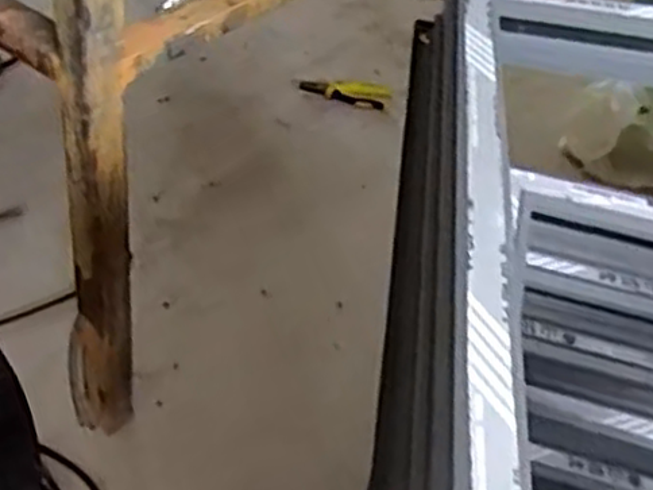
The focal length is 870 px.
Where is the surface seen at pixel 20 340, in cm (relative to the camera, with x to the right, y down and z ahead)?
(-45.3, 14.2, 127.3)

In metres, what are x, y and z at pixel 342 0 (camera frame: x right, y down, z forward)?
(0.038, -0.593, 2.078)

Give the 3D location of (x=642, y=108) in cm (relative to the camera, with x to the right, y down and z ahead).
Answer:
(56.2, -24.8, 161.5)

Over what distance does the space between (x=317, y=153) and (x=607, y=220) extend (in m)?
0.984

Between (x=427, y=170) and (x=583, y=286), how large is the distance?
0.685 ft

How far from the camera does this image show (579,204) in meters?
0.755

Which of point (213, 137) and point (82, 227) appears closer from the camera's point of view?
point (82, 227)

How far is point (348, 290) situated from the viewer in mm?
1347

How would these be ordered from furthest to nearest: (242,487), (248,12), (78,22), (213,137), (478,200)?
1. (213,137)
2. (242,487)
3. (248,12)
4. (78,22)
5. (478,200)

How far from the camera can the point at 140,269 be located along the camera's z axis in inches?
55.22

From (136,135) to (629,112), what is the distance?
885mm

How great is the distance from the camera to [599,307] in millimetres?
824

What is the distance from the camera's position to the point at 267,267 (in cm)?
137.0

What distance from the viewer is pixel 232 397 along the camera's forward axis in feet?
3.972

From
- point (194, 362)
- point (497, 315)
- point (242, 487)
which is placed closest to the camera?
point (497, 315)

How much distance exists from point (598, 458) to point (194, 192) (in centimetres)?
81.4

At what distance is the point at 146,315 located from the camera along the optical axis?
1.301 metres

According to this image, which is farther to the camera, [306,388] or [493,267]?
[306,388]

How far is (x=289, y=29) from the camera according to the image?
2083 millimetres

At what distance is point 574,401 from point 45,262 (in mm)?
812

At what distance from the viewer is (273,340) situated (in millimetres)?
1276

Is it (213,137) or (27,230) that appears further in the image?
(213,137)

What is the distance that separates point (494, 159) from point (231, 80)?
1.406m
